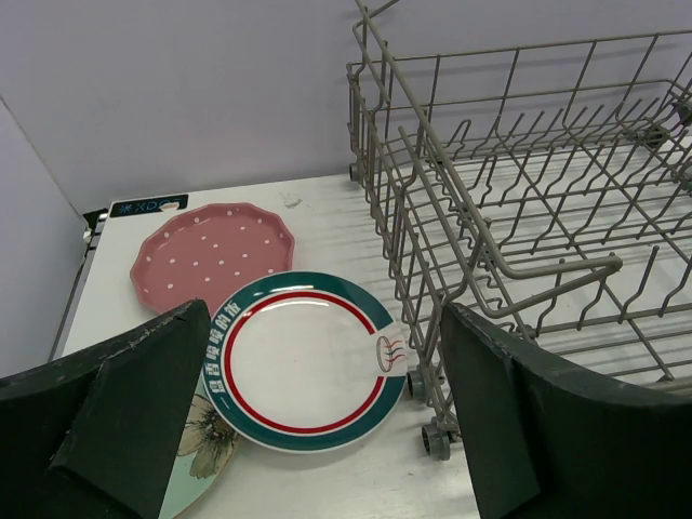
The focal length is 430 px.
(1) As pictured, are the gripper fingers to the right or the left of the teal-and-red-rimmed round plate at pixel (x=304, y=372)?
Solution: right
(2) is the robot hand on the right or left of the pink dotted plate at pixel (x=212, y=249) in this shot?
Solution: right
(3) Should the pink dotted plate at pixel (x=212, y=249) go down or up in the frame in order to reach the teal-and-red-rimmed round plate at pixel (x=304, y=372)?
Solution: down
